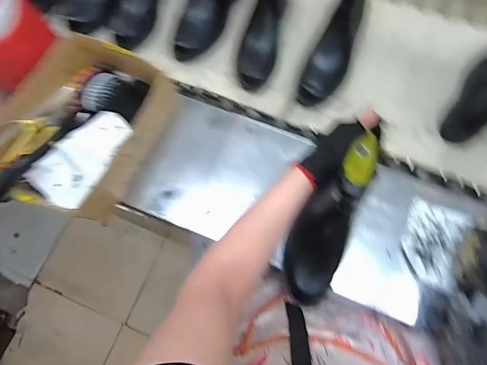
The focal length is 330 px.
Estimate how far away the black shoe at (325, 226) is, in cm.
46.5
